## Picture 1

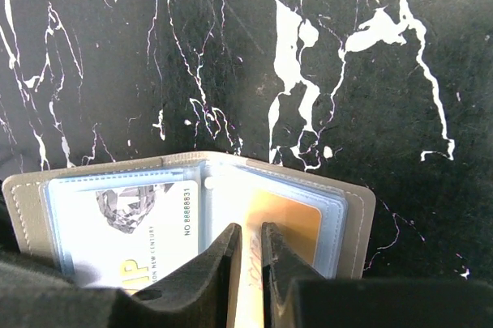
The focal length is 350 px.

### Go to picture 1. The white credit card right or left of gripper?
Left.

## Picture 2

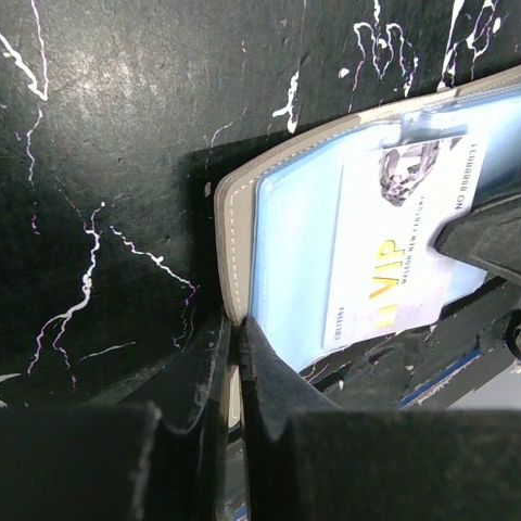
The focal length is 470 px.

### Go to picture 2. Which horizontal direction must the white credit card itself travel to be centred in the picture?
Left.

